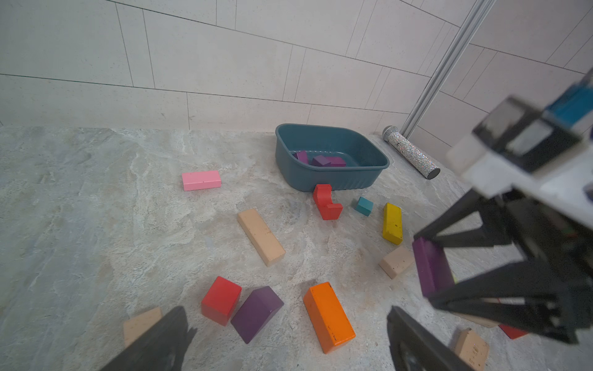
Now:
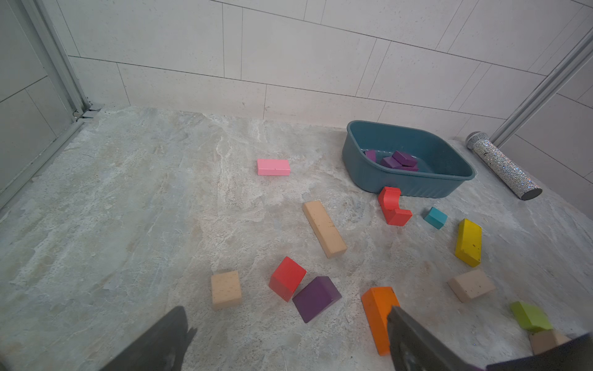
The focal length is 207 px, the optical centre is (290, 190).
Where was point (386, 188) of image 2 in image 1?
[318, 186]
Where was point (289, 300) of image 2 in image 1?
[227, 324]
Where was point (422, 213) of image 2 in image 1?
[352, 204]
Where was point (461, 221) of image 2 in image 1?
[385, 205]
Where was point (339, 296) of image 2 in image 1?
[281, 304]
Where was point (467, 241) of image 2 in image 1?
[390, 223]
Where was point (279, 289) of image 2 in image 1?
[213, 314]
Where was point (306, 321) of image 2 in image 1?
[247, 341]
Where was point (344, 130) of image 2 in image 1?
[274, 134]
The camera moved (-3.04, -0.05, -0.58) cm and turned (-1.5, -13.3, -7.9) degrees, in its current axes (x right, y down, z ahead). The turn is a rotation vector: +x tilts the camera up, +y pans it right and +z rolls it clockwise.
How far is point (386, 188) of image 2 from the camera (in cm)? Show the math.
In image 1: (318, 186)
Lens distortion: small
Corrected for the turn = (318, 186) rotated by (1.5, 13.3, 7.9) degrees = (370, 188)
Disparity in x = 370 - 386 = -16 px
Pixels from centre = 370 - 290 = 80 px
Depth = (focal length * move right - pixels from centre * move ahead) / disparity = (207 * (-3.04) - 80 * (-0.58)) / (-16) = (-629.28 - (-46.4)) / (-16) = -582.88 / (-16) = 36.4 cm
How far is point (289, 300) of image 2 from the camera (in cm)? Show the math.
In image 1: (227, 324)
Lens distortion: small, but non-square pixels can throw off triangulation
Depth ≈ 24.0 cm
